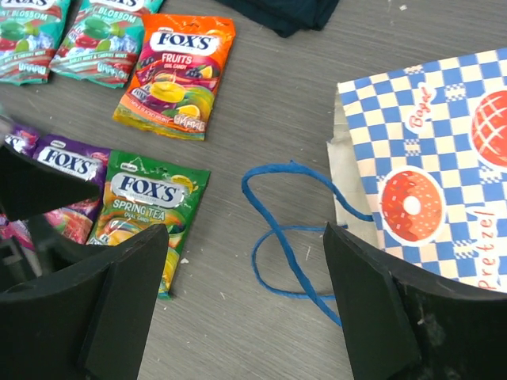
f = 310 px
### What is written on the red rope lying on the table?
The rope is blue, and no writing is visible on it.

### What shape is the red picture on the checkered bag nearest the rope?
Round.

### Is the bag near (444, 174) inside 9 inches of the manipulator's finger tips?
Yes

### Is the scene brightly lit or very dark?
Fairly well lit, with soft light.

